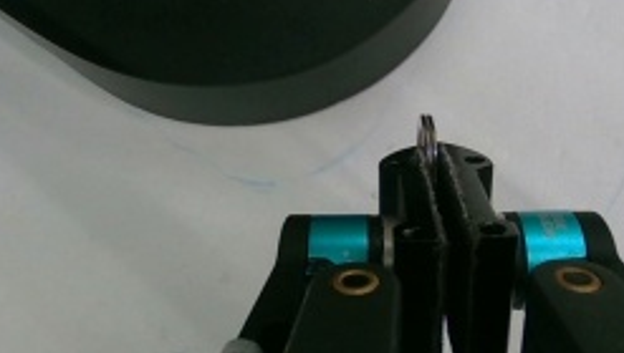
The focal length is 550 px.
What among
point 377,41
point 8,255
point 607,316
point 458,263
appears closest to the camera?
point 607,316

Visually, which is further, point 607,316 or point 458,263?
point 458,263

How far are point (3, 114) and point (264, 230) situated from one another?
9.2 centimetres

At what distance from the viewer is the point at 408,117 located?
16.8 cm

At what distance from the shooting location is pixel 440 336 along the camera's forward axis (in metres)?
0.081

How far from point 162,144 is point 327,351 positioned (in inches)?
5.05

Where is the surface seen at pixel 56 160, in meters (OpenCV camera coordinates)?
(-0.077, -0.005, 0.177)

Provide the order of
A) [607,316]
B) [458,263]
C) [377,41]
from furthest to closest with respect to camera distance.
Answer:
[377,41]
[458,263]
[607,316]

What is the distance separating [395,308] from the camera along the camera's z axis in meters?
0.066

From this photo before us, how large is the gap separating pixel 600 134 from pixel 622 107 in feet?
0.041

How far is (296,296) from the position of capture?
80 mm

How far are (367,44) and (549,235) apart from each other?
0.082m

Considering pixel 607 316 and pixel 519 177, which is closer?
pixel 607 316

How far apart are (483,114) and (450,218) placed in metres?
0.088

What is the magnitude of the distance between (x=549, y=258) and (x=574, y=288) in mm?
13

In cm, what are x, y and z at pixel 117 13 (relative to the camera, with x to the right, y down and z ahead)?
(-6.3, -5.4, 18.9)

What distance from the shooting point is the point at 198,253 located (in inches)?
6.45

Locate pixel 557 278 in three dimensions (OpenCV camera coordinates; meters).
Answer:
(0.032, 0.013, 0.068)

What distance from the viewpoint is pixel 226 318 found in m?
0.157

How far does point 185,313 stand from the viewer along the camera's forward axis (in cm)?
15.9

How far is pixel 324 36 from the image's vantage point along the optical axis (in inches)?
7.02

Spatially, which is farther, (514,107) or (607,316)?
(514,107)

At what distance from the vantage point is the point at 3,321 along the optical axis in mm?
165
